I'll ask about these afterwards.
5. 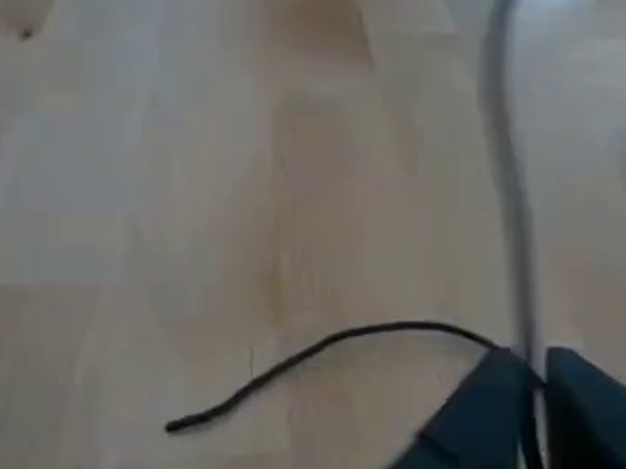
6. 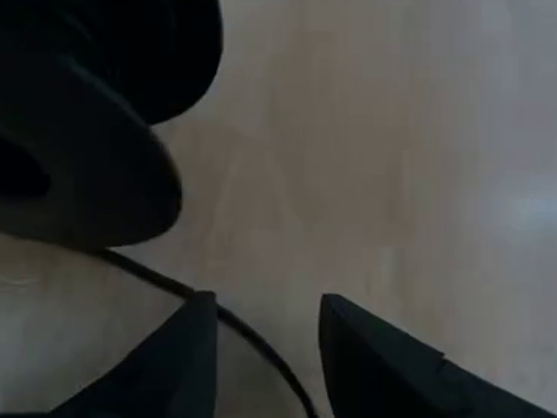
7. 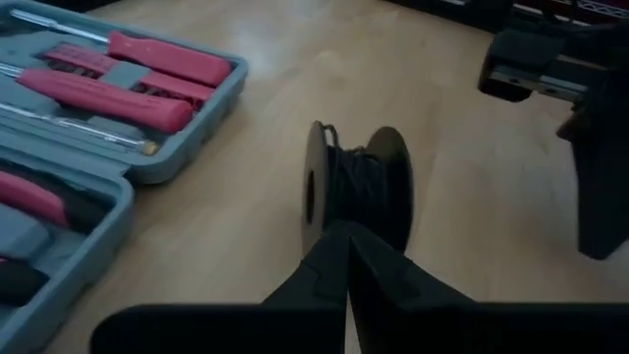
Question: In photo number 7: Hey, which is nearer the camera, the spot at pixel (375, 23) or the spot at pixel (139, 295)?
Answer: the spot at pixel (139, 295)

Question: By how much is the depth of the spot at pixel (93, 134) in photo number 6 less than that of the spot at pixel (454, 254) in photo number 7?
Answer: 0.111 metres

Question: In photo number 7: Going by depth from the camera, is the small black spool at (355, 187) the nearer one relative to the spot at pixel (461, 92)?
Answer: yes

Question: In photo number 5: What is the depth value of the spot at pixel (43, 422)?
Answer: 0.181 metres

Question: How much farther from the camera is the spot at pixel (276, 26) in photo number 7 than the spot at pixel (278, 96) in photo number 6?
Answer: 0.201 metres

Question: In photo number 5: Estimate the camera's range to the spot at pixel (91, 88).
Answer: 0.279 metres

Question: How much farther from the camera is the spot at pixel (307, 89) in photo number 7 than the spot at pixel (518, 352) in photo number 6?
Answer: 0.130 metres

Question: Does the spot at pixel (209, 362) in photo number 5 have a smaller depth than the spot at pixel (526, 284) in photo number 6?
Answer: no

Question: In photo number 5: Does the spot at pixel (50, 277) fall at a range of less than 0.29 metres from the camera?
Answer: yes

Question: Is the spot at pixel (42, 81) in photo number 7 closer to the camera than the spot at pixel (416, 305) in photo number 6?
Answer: no

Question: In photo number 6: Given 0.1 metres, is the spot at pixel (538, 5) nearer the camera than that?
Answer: no

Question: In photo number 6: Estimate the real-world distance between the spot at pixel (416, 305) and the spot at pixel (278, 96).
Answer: 0.068 metres

